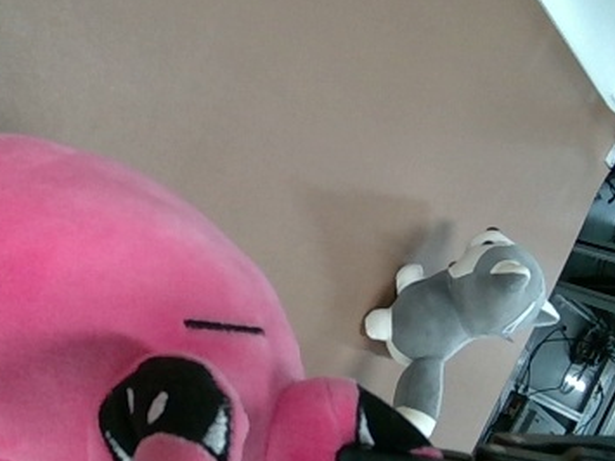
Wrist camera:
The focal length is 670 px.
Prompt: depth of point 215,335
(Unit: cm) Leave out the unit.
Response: 18.9

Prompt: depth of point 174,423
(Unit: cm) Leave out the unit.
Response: 13.5

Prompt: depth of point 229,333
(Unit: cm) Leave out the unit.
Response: 19.2

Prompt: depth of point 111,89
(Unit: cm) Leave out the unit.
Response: 53.3

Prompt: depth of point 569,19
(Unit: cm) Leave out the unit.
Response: 96.2

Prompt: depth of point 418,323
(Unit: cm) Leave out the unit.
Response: 79.4

